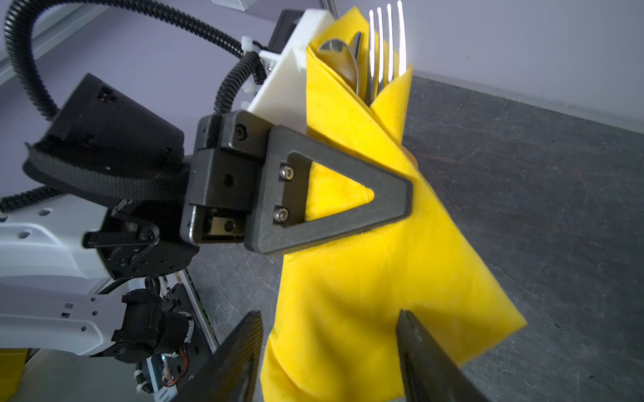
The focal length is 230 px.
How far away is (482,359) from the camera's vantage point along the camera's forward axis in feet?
0.981

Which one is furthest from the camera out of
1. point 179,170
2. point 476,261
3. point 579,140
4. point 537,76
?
point 537,76

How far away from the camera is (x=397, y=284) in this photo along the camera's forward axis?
100 mm

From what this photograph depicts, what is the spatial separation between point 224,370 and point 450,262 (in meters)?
0.086

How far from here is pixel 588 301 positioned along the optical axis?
0.938 ft

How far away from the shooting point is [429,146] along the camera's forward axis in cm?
46.9

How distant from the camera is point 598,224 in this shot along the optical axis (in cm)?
31.5

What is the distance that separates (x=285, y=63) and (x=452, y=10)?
506 millimetres

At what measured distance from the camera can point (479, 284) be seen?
8.8 cm

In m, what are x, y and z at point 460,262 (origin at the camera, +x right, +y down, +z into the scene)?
(0.055, 0.022, 0.091)

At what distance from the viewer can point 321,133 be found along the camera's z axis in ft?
0.417

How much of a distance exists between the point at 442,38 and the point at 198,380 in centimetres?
65.0

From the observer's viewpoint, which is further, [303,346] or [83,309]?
[83,309]

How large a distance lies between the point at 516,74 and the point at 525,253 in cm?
33.3

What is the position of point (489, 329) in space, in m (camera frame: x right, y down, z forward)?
(0.061, 0.044, 0.085)

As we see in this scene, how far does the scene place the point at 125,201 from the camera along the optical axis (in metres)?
0.173

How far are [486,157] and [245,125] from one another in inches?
17.87

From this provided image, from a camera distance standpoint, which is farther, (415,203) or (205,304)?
(205,304)

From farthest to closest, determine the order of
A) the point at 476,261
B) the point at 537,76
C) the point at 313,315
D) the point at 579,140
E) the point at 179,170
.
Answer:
the point at 537,76, the point at 579,140, the point at 179,170, the point at 313,315, the point at 476,261

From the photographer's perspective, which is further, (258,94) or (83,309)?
(83,309)

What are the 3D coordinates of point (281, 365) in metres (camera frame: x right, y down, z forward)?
(-0.021, 0.080, 0.125)

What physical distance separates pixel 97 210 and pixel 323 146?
19.9cm

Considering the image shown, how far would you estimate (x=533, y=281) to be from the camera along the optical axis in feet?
1.030
